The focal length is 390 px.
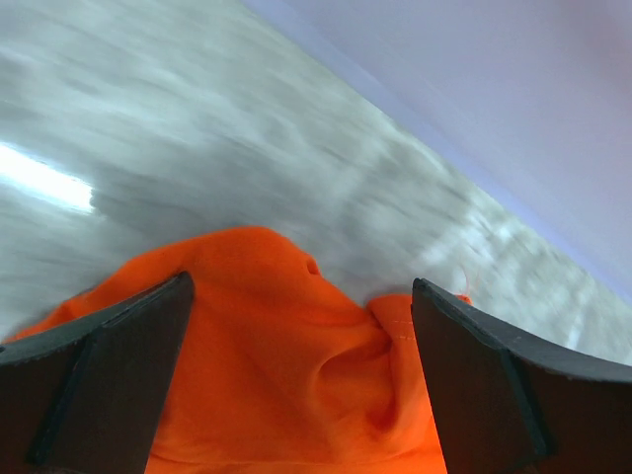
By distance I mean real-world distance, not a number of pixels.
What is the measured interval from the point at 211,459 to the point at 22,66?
0.15m

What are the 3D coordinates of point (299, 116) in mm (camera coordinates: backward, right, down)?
(-165, -6, -53)

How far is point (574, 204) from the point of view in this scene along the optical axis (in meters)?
0.22

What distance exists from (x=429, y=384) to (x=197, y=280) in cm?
8.9

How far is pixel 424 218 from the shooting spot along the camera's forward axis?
7.72 inches

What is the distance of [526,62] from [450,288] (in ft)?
0.38

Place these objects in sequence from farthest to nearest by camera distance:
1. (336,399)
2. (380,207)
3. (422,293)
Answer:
(380,207) → (336,399) → (422,293)

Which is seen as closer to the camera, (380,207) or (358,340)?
(358,340)

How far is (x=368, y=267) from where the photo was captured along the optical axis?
0.608 ft

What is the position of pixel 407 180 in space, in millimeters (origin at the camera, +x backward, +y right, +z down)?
(-190, 46, -29)

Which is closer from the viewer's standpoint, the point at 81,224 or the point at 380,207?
the point at 81,224

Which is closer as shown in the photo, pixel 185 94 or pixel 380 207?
pixel 185 94

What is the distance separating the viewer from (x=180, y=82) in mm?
144

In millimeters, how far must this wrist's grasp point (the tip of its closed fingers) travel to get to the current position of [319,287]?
13

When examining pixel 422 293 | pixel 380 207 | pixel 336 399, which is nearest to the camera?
pixel 422 293

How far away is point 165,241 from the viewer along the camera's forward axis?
14.8 cm

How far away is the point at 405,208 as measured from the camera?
191mm

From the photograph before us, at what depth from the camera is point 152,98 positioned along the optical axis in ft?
0.46

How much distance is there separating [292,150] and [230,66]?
4.1 centimetres

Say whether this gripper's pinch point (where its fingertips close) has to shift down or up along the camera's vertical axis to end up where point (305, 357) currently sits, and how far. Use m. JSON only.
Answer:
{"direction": "down", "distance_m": 0.028}

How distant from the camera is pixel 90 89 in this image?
13.3 centimetres

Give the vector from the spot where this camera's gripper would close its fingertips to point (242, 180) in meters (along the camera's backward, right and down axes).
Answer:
(-0.008, -0.023, -0.042)

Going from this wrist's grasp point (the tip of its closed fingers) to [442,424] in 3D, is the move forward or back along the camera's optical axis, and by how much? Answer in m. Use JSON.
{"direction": "back", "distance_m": 0.037}

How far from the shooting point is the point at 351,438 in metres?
0.16

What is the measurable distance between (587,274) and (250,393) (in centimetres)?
23.5

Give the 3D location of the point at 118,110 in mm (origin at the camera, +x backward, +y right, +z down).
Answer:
(-137, -70, -46)

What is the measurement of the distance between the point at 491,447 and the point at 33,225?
5.91 inches
